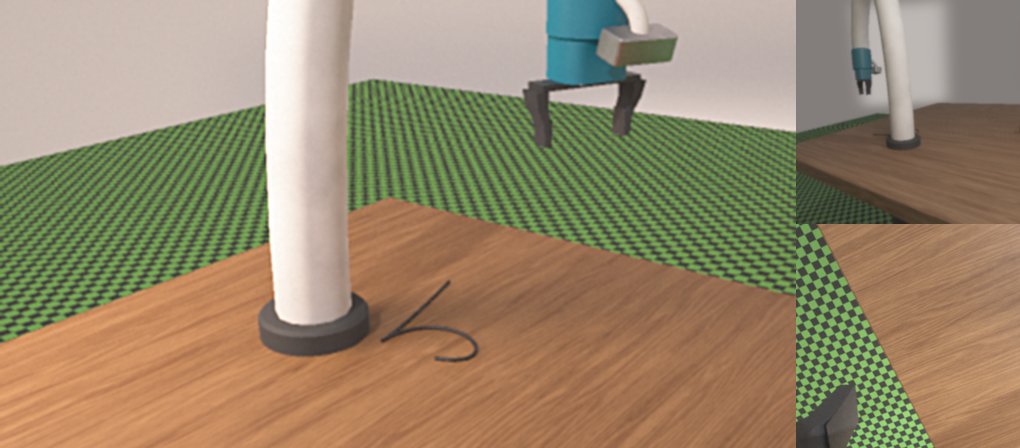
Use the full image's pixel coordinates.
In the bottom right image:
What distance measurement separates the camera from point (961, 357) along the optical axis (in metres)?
0.206

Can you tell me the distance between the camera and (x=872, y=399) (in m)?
1.311

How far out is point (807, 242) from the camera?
108.2 centimetres

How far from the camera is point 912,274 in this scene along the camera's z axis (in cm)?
18.7

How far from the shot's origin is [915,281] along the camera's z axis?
0.620 feet

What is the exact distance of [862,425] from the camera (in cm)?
137.2

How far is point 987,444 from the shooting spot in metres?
0.234

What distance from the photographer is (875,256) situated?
0.186 meters

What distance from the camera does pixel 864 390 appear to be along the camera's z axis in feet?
4.256
